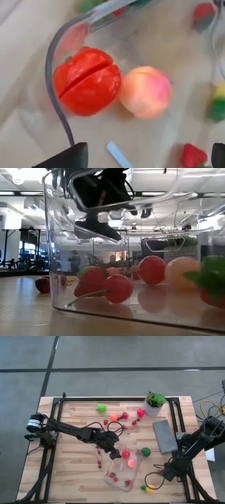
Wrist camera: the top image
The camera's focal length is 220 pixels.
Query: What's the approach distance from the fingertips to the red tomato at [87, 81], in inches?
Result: about 2.3 in
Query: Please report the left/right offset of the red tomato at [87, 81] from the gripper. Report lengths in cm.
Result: 4.1 cm left
